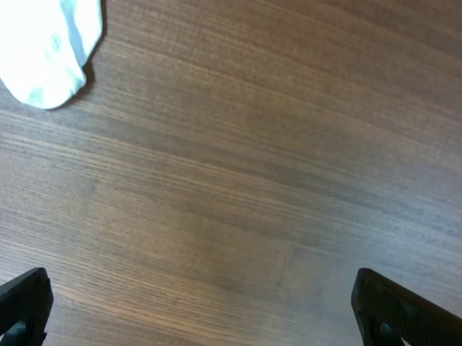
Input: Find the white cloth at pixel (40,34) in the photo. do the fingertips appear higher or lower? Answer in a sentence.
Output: The fingertips are lower in the photo.
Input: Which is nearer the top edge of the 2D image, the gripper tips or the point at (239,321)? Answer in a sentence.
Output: The gripper tips are closer to the top edge than the point at (239,321).
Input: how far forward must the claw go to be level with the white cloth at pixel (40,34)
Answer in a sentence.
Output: It's 15 cm.
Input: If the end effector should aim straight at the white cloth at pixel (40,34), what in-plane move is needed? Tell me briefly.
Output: Roughly 11 cm left and 7 cm up.
